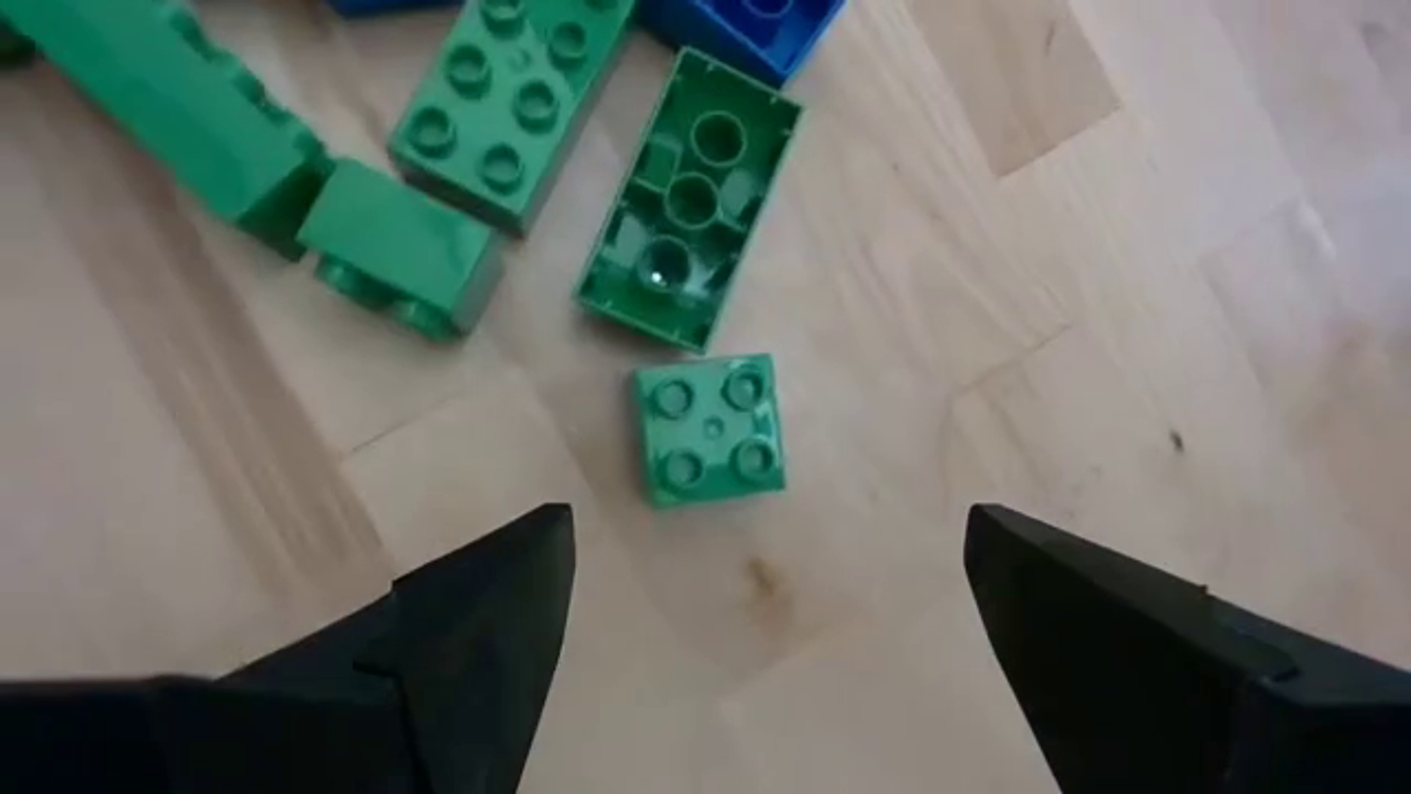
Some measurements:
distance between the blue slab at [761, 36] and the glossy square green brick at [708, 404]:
8.9 cm
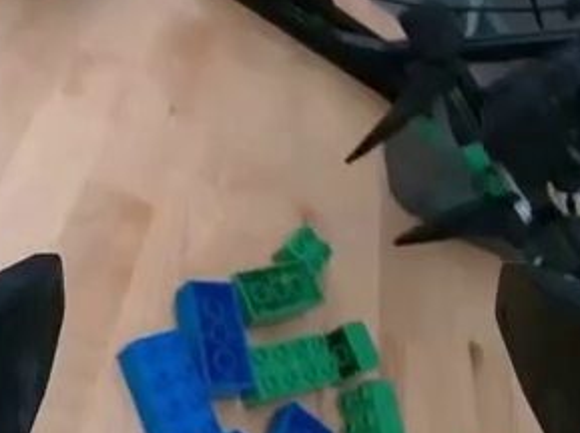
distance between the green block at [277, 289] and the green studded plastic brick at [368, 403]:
8.8 cm
